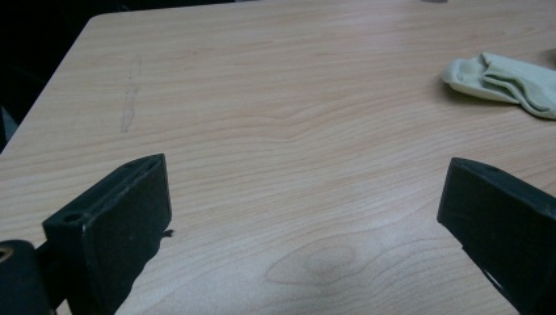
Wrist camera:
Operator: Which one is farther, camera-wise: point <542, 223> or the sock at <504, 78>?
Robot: the sock at <504, 78>
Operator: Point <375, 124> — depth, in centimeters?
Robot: 21.9cm
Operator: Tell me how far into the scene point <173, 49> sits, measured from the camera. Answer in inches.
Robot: 13.6in
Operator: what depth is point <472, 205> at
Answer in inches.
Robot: 3.1in
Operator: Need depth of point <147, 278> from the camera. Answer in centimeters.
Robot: 13.1cm
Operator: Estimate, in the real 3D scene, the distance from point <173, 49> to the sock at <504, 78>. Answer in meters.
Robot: 0.343m
